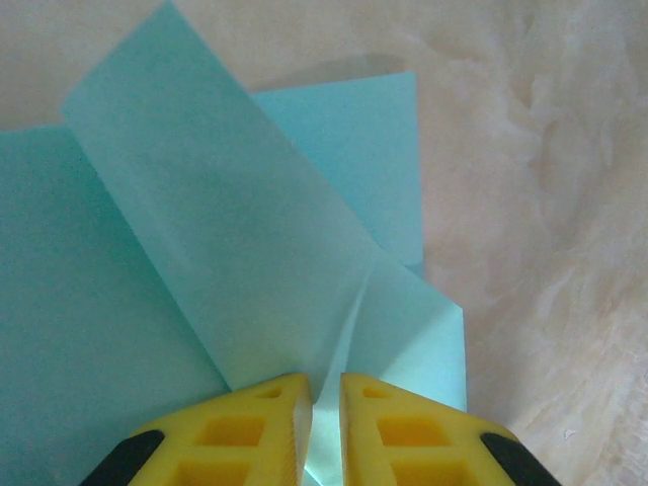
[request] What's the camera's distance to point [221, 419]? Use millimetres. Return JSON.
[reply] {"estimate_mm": 71}
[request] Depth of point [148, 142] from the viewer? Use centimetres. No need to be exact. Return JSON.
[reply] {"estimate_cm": 6}
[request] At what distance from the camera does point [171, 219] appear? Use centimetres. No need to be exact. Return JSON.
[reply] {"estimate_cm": 7}
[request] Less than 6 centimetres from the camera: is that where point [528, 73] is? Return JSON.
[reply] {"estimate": false}
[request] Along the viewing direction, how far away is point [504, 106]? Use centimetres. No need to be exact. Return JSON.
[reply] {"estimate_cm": 11}
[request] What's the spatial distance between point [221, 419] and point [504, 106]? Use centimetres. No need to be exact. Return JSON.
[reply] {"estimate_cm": 11}
